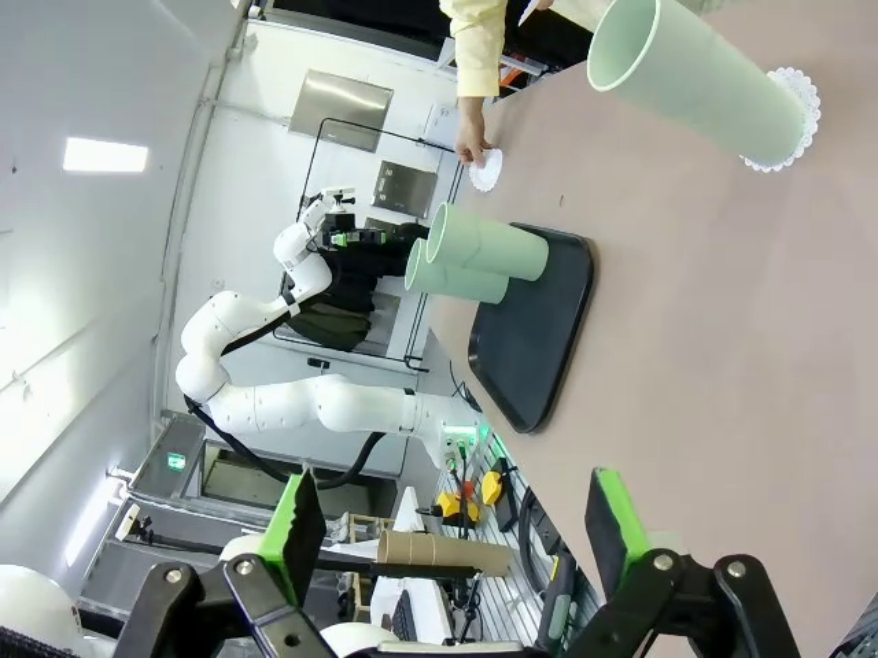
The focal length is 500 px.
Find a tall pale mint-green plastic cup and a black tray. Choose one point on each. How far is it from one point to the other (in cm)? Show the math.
Tall pale mint-green plastic cup: at (656, 55), depth ≈ 24.2 cm
Black tray: at (523, 339), depth ≈ 71.0 cm
Offset across the image ≈ 16.8 cm
Depth offset = 71.0 - 24.2 = 46.8 cm
Total distance = √(offset across the image² + depth offset²) = √(16.8² + 46.8²) = 49.7 cm
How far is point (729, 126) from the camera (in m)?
0.282
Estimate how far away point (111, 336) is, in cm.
301.0
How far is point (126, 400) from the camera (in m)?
3.518
